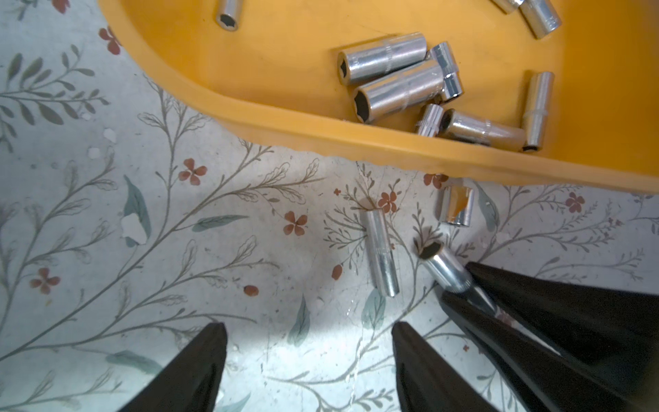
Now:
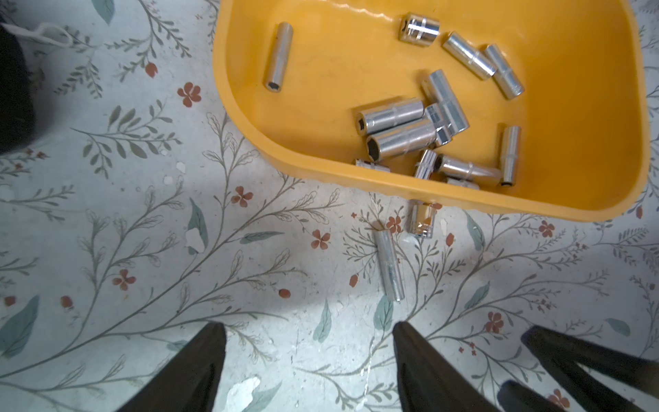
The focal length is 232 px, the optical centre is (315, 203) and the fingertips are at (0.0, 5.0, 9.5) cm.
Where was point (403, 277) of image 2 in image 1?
[398, 266]
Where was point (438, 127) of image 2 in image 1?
[447, 73]
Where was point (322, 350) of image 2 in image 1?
[299, 356]
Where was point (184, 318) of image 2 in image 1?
[126, 325]
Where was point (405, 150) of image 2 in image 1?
[403, 105]
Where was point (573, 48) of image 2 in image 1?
out of view
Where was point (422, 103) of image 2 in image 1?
[424, 40]
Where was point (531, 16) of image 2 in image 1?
out of view
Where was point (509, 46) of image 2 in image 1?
out of view
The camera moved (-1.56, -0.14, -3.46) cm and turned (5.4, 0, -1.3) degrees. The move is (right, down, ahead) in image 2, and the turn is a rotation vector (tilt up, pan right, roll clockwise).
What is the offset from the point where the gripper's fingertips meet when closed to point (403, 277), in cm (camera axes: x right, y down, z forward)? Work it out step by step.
In image 1: (398, 266)
Lens distortion: small, but non-square pixels can throw off triangulation
Depth ≈ 16.8 cm
Right of the camera ≈ 6.4 cm
Down from the camera ≈ 5.0 cm
Offset = (right, down, depth) - fingertips = (6.4, 5.0, 16.8) - (0.0, 5.0, 9.5) = (6.4, 0.0, 7.3) cm
Is that point where the fingertips would close? no
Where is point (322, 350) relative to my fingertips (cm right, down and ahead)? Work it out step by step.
In image 1: (299, 356)
Lens distortion: small
Without the rotation = (299, 356) rotated by (-5.4, 0, 1.3) degrees = (294, 389)
Shift in y = 389 - 350 = 39 px
Pixels from centre = 389 - 203 = 186 px
Depth = (focal length * move down - pixels from centre * move ahead) / shift = (232 * (-0.14) - 186 * (-3.46)) / 39 = (-32.48 - (-643.56)) / 39 = 611.08 / 39 = 15.7 cm
Right of the camera ≈ 0.5 cm
Down from the camera ≈ 9.3 cm
Offset = (right, down, depth) - fingertips = (0.5, 9.3, 15.7) - (0.0, 5.0, 9.5) = (0.5, 4.3, 6.2) cm
Is that point where the fingertips would close? no
